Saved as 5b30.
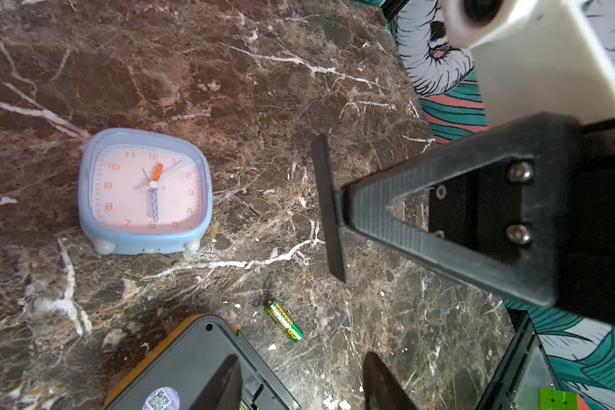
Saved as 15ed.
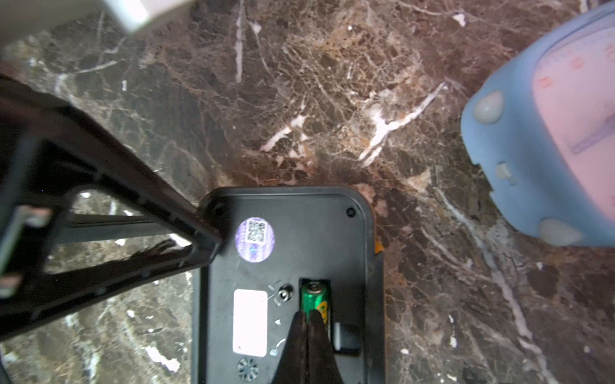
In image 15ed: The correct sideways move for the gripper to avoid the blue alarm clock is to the left.
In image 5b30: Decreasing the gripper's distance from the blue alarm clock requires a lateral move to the left.
